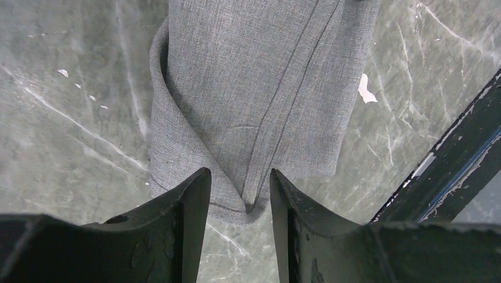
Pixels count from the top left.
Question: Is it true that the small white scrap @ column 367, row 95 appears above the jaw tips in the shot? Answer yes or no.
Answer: yes

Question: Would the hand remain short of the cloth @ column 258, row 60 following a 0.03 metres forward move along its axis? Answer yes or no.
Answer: yes

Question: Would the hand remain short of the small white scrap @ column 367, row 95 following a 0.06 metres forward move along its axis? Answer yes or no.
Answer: yes

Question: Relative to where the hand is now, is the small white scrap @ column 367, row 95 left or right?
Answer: right

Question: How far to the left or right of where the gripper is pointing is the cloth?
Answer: 0.011 metres to the right

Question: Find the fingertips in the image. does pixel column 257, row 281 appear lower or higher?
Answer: lower

